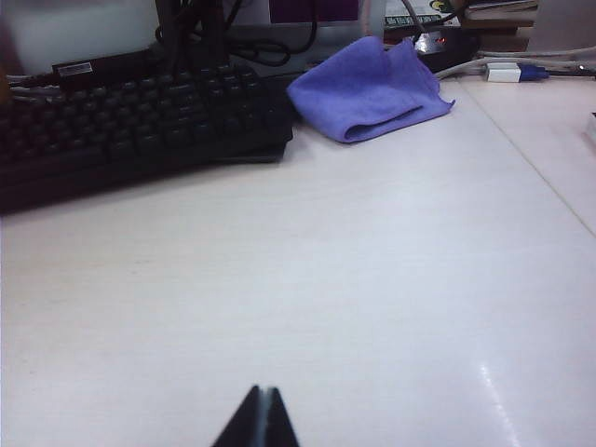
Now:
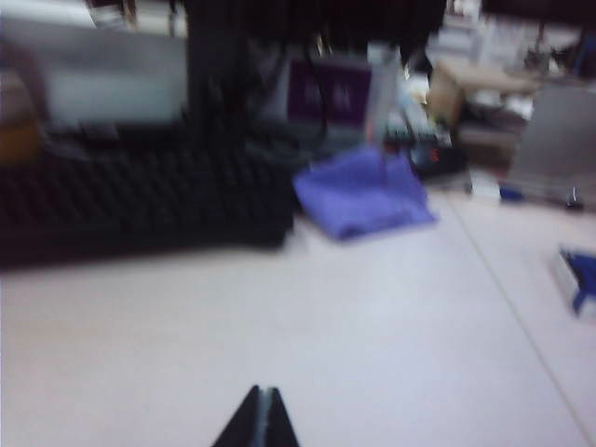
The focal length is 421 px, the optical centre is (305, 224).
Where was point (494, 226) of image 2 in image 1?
[517, 105]
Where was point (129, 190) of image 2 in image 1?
[106, 116]
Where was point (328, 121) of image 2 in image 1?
[318, 17]
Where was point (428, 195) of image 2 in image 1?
[440, 82]
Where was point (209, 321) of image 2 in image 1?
[212, 237]
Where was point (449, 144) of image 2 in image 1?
[457, 26]
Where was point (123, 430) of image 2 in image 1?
[130, 352]
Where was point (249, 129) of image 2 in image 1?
[230, 39]
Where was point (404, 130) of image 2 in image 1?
[405, 15]
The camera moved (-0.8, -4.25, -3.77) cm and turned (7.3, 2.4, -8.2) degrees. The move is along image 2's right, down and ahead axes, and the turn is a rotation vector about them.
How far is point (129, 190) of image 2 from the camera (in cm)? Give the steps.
Same point in image 1: (106, 116)
Lens distortion: small
Corrected for the turn = (106, 116) rotated by (-7.3, -2.4, 8.2) degrees = (104, 142)
Disparity in y = 142 - 190 = -48 px
Pixels from centre = 142 - 224 = -82 px
Depth = (focal length * move down - pixels from centre * move ahead) / disparity = (421 * (-4.25) - (-82) * (-3.77)) / (-48) = (-1789.25 - 309.14) / (-48) = -2098.39 / (-48) = 43.7 cm
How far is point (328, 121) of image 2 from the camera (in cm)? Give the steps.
Same point in image 1: (318, 17)
Lens distortion: small
Corrected for the turn = (318, 17) rotated by (-7.3, -2.4, 8.2) degrees = (324, 83)
Disparity in y = 83 - 121 = -38 px
Pixels from centre = 83 - 224 = -141 px
Depth = (focal length * move down - pixels from centre * move ahead) / disparity = (421 * (-4.25) - (-141) * (-3.77)) / (-38) = (-1789.25 - 531.57) / (-38) = -2320.82 / (-38) = 61.1 cm
